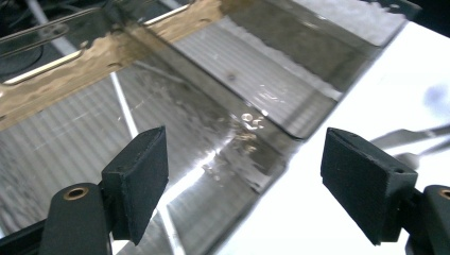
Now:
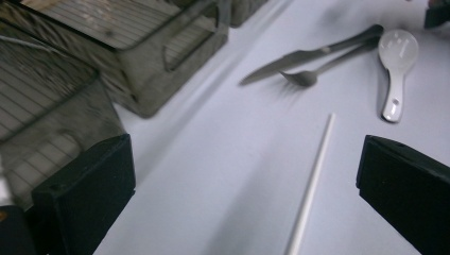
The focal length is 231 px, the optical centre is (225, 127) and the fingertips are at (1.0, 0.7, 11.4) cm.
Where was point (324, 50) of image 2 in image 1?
[427, 133]
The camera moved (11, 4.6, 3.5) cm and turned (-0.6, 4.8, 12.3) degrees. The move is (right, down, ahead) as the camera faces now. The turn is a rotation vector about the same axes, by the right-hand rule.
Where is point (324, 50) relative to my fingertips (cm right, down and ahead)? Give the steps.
Same point in image 1: (427, 133)
Lens distortion: small
With the camera's turn undone = (427, 133) rotated by (0.6, -4.8, -12.3) degrees = (392, 92)
Disparity in x = 392 - 324 = 68 px
Pixels from centre = 392 - 225 = 167 px
Depth = (focal length * move right - pixels from centre * move ahead) / disparity = (231 * 11 - 167 * 3.5) / 68 = (2541 - 584.5) / 68 = 1956.5 / 68 = 28.8 cm
Right of the camera = (x - centre x) * depth / focal length = (324 - 225) * 28.8 / 231 = 12.3 cm
Down from the camera = (y - centre y) * depth / focal length = (50 - 127) * 28.8 / 231 = -9.6 cm
Offset = (right, down, depth) - fingertips = (12.3, -9.6, 28.8) - (1.0, 0.7, 11.4) = (11.3, -10.3, 17.4) cm
Between the fingers? no
